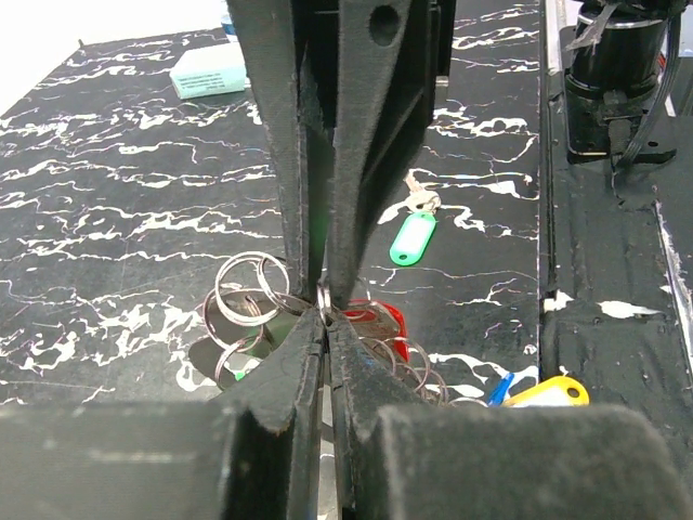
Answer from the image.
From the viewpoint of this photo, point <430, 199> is 35 centimeters away.
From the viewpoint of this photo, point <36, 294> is 38 centimeters away.
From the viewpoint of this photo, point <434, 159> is 39 centimeters away.
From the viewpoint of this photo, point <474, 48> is 49 centimeters away.
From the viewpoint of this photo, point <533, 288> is 29 centimeters away.
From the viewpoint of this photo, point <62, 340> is 34 centimeters away.
